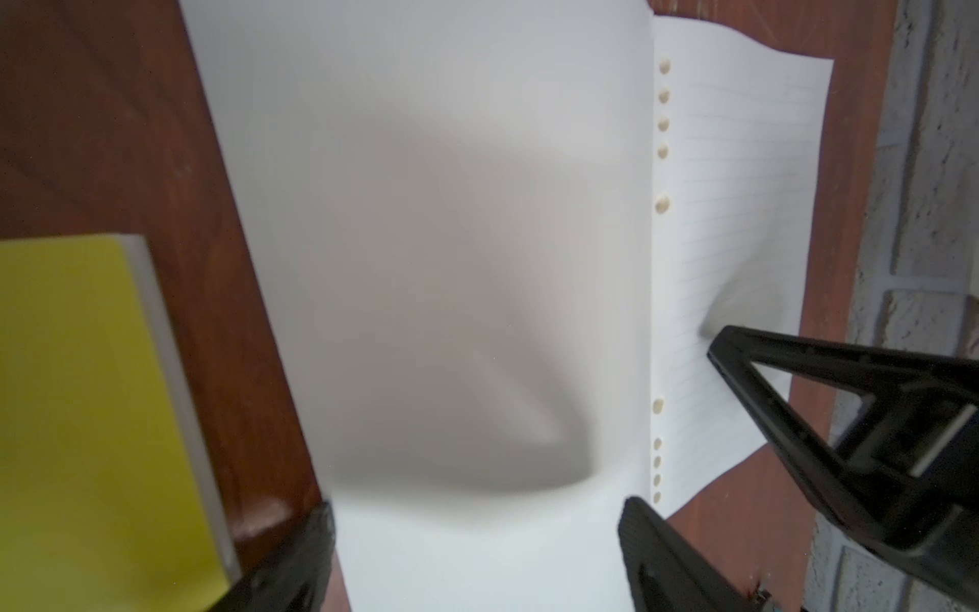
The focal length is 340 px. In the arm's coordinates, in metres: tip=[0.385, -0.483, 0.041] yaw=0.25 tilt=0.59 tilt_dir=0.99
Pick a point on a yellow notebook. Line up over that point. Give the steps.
Yellow notebook: pixel (107, 530)
Spot straight below the gripper: (456, 469)
Error right in the picture ≈ -0.083 m
Error up in the picture ≈ 0.008 m (as if seen from straight overhead; perspective puts the point's pixel below the landing spot)
Picture right, in the arm's axes = (cos(yaw), sin(yaw)) = (cos(0.25), sin(0.25)) = (0.969, 0.247)
Picture up, in the arm's axes = (-sin(yaw), cos(yaw)) = (-0.247, 0.969)
Move = error right × picture right + error up × picture up = -0.083 × (0.969, 0.247) + 0.008 × (-0.247, 0.969) = (-0.082, -0.013) m
New position = tip + move = (0.385, -0.483) + (-0.082, -0.013) = (0.303, -0.496) m
Length of the move = √((-0.082)² + (-0.013)²) = 0.083 m
Already lined up (within 0.02 m)? 0.083 ≥ 0.02, so no
